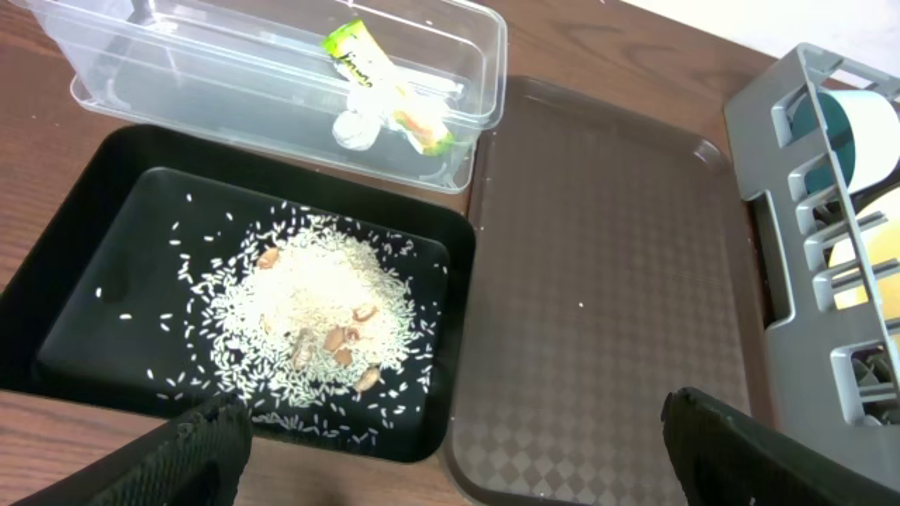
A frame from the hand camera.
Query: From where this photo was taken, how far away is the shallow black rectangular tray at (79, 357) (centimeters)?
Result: Looks like 28.6 cm.
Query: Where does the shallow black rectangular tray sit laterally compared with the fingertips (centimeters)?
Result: About 23.7 cm to the left, I think.
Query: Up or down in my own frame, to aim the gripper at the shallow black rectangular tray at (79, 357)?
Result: Move down.
